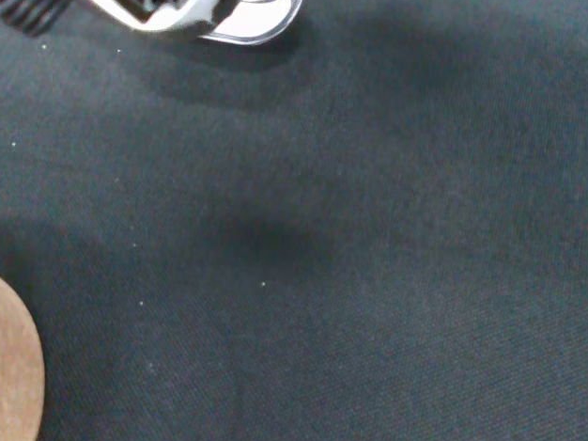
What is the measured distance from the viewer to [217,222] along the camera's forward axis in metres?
0.14

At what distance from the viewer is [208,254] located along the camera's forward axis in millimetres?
137

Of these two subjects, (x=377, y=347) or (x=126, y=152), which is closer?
(x=377, y=347)

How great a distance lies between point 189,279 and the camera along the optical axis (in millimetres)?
134

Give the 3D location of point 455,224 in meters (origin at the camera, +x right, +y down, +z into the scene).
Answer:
(0.038, 0.001, 0.137)

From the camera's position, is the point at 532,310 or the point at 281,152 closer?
the point at 532,310

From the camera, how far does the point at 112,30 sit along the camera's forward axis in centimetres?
17.8

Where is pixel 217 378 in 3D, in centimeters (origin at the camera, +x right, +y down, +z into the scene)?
(-1.6, 3.4, 12.3)

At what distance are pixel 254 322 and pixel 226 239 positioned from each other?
0.02 m

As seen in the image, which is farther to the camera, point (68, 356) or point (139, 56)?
point (139, 56)

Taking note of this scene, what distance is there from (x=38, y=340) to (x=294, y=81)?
94 millimetres

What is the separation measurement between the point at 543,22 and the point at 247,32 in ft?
0.28

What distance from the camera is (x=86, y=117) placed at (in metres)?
0.16

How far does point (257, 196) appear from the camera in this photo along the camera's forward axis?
144mm

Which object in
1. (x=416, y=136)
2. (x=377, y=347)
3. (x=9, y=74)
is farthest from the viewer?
(x=9, y=74)

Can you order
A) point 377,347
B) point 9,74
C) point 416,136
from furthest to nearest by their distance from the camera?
point 9,74 → point 416,136 → point 377,347

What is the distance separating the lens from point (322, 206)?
142 mm

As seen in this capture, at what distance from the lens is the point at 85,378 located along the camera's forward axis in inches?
4.90

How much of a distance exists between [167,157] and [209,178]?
14 mm

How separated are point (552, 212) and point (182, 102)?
3.96 inches

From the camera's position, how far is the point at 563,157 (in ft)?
0.47

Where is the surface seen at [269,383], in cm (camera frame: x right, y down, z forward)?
(-0.5, 3.4, 12.1)

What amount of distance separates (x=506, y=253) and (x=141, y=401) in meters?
0.09
